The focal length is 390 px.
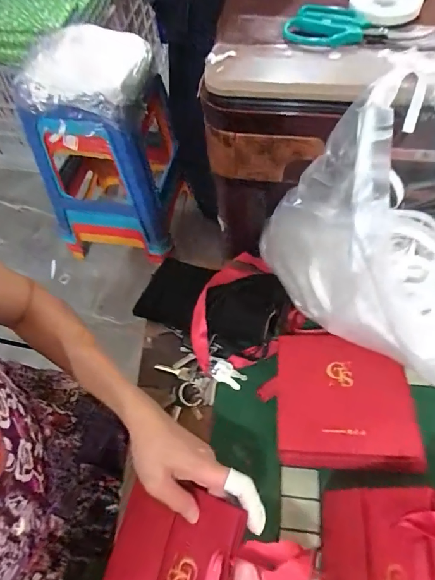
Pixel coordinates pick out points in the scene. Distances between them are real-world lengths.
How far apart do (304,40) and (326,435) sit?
1.409 feet

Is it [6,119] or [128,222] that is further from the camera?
[6,119]

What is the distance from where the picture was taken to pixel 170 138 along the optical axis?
119.5cm

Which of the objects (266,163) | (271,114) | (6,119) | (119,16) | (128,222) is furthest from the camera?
(119,16)

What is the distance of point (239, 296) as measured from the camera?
0.530 meters

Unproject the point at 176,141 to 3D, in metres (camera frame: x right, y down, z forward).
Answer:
(-0.127, -0.454, 1.196)

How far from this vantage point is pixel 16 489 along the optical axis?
0.326m

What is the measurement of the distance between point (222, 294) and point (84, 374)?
20.6 centimetres

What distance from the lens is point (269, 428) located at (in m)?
0.462

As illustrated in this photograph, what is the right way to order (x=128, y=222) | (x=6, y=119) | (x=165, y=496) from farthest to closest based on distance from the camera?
(x=6, y=119)
(x=128, y=222)
(x=165, y=496)

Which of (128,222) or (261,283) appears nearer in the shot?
(261,283)

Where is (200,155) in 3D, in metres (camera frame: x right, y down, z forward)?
(-0.054, -0.416, 1.207)

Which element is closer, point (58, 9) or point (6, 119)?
point (58, 9)

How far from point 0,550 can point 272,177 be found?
0.452 m

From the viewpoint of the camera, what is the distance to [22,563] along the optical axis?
333mm

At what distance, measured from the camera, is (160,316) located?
0.549 meters

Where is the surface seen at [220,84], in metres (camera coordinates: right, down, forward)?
(0.003, -0.220, 0.417)

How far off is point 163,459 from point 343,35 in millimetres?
476

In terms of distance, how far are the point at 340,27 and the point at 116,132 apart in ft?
1.867

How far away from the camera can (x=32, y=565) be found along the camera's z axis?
34.2 cm

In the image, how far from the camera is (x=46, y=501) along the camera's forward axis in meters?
0.362

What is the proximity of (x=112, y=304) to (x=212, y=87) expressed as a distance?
97.6cm

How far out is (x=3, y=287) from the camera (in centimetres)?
45.1
